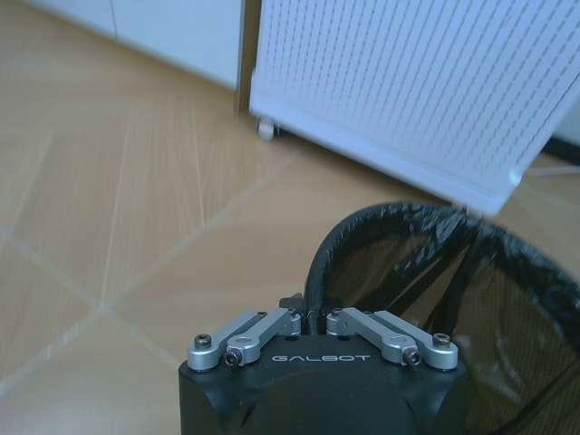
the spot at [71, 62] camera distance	857 mm.
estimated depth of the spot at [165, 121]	792 mm.
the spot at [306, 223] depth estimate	640 mm.
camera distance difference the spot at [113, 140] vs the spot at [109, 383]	311 mm.
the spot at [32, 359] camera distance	399 mm.
